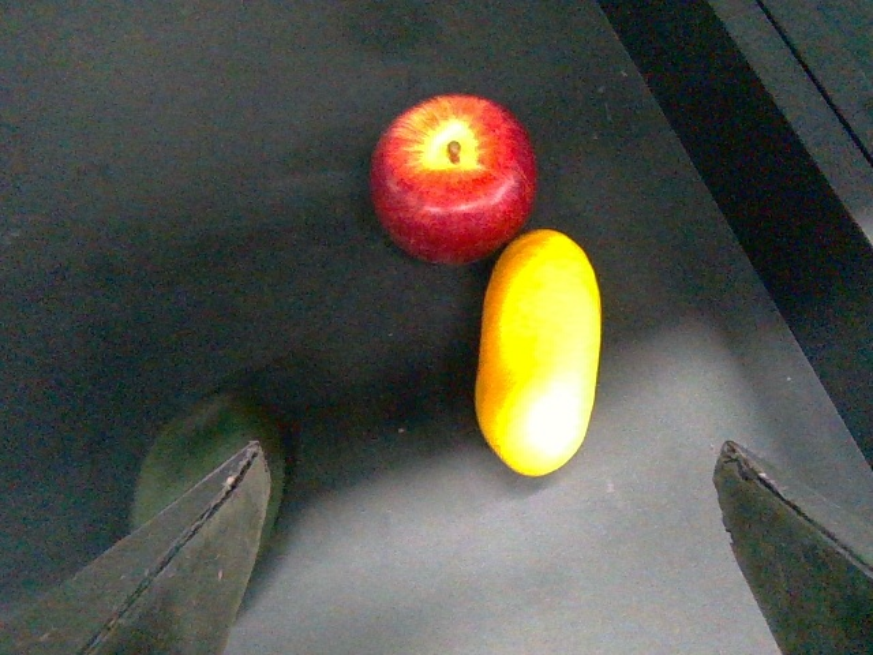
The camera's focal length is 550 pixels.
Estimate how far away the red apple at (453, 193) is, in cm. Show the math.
True size ≈ 7.5 cm
Edges: (453, 96), (453, 262)
Size in pixels = 262 - 96 = 166 px
Depth = focal length * true size / size in pixels = 550 * 7.5 / 166 = 24.8 cm
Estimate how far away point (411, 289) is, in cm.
28.7
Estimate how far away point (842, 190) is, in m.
0.245
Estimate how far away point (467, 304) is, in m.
0.285
